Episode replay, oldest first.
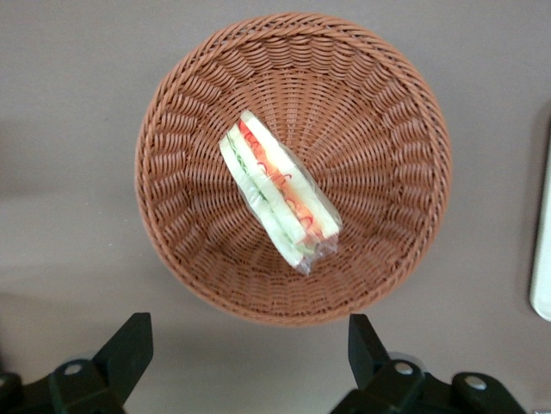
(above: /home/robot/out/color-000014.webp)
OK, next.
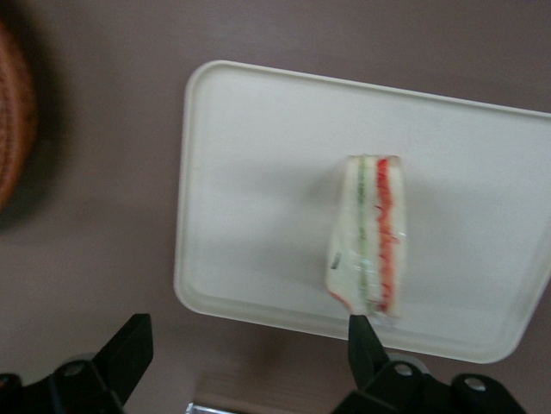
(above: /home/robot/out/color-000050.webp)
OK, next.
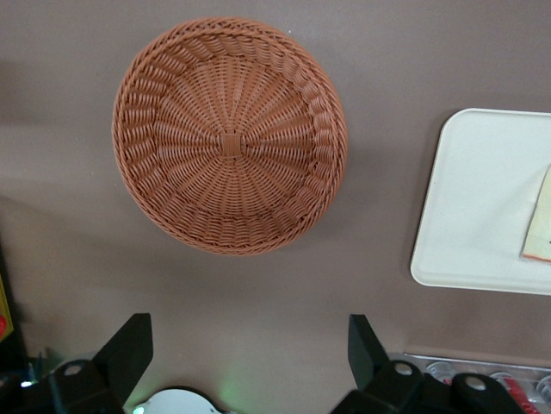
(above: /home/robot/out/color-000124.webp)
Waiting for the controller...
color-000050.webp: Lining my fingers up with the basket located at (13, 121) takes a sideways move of 20.8 centimeters left.
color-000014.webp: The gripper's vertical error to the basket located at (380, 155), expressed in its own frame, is 7.9 centimeters up.
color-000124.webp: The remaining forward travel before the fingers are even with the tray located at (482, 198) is 31.5 centimeters.
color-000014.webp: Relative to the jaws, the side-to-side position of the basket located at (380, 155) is 11.8 centimeters right.
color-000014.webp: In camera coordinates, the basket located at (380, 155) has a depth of 34.0 centimeters.
